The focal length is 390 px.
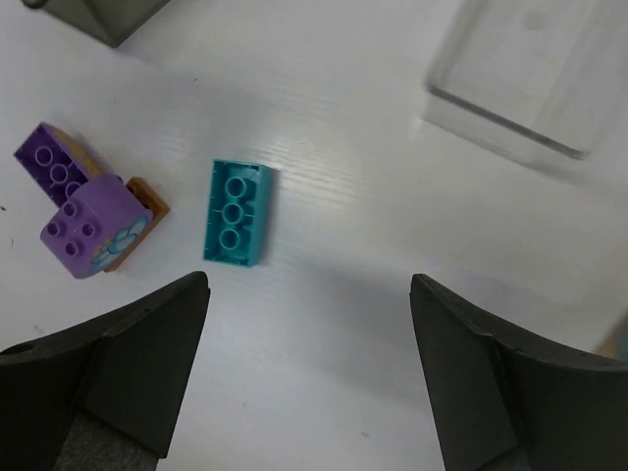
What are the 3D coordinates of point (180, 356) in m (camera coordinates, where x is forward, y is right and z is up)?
(0.122, -0.045, -0.039)

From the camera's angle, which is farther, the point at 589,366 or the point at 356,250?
the point at 356,250

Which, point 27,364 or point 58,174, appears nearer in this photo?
point 27,364

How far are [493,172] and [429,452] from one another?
7.25 inches

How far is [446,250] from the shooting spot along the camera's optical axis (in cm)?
23.9

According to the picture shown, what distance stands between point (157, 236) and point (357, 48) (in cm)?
18.2

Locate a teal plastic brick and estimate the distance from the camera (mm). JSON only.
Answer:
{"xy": [237, 210], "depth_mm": 245}

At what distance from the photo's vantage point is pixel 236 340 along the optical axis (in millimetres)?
263

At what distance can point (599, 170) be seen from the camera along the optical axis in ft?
0.73

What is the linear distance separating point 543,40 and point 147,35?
0.823ft

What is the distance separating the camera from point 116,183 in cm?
23.4

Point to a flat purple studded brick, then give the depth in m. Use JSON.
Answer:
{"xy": [54, 162], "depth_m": 0.252}

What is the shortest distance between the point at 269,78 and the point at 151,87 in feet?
0.27

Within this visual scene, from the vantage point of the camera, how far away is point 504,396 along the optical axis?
0.07 m

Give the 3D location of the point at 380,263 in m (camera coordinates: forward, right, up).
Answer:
(0.245, 0.037, -0.020)

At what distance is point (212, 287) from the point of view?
263mm

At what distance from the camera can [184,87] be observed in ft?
0.84

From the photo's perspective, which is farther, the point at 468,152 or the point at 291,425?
the point at 291,425

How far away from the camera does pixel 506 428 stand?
0.233 feet
